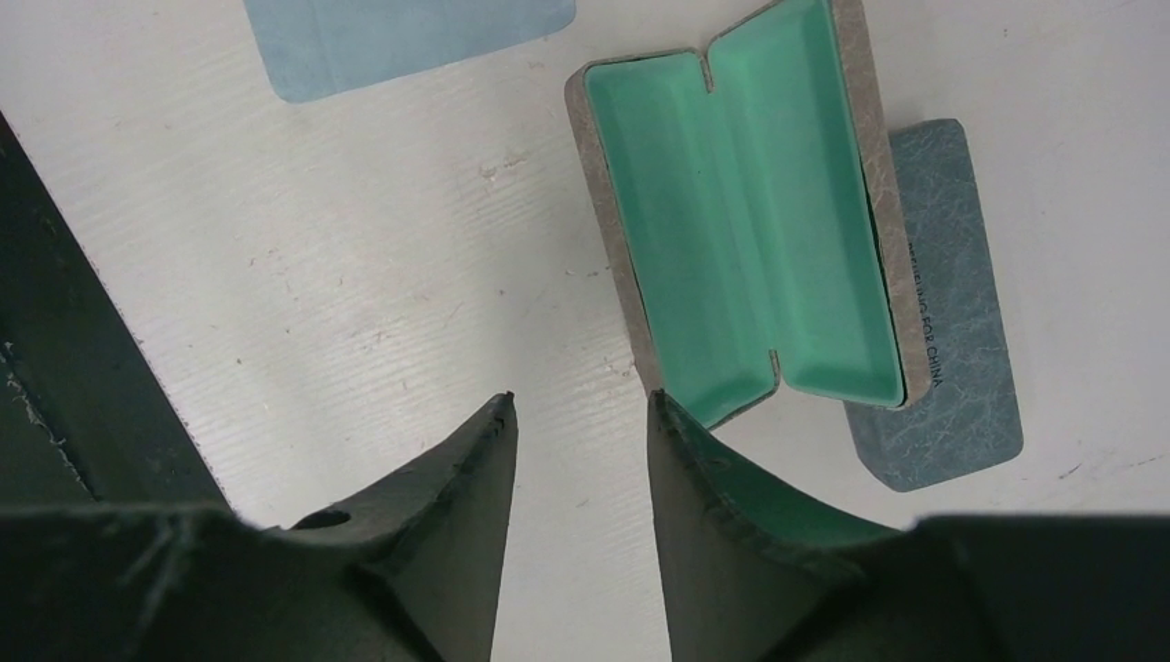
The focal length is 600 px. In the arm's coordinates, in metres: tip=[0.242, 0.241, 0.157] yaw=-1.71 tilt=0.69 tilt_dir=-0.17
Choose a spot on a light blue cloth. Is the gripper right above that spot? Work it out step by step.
Light blue cloth: pixel (338, 44)
Where the gripper would land: (576, 318)
Gap right in the picture: about -0.105 m
Gap up in the picture: about 0.124 m
Picture right, in the arm's axes = (cos(yaw), sin(yaw)) = (cos(-1.71), sin(-1.71)) = (-0.139, -0.990)
Picture up, in the arm's axes = (-sin(yaw), cos(yaw)) = (0.990, -0.139)
Move = gap right * picture right + gap up * picture up = -0.105 * (-0.139, -0.990) + 0.124 * (0.990, -0.139) = (0.137, 0.087) m
Target = tip + move = (0.242, 0.241) + (0.137, 0.087) = (0.379, 0.328) m
Distance to move = sqrt(0.137^2 + 0.087^2) = 0.162 m
Lined up (within 0.02 m)? 0.162 >= 0.02, so no
